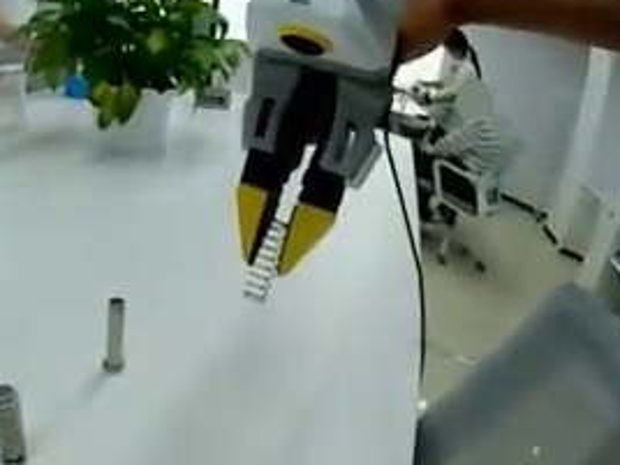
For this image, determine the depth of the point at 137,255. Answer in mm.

487 millimetres

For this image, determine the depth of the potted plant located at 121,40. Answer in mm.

696 millimetres

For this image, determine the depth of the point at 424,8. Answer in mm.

288 millimetres

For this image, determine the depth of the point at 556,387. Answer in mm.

296 millimetres

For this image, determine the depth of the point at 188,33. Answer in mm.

741 millimetres

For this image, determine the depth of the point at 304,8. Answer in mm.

215 millimetres

